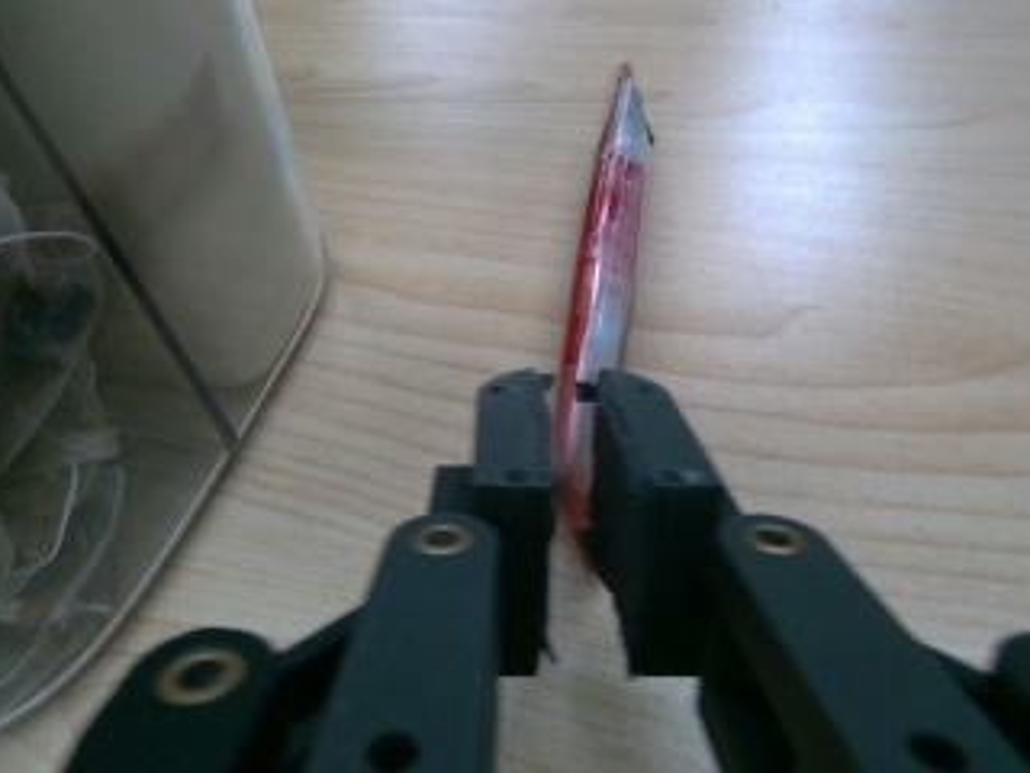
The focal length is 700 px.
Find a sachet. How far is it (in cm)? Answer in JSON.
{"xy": [603, 243], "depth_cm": 17.4}
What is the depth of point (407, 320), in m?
0.182
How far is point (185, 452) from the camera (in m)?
0.140
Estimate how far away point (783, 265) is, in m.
0.182
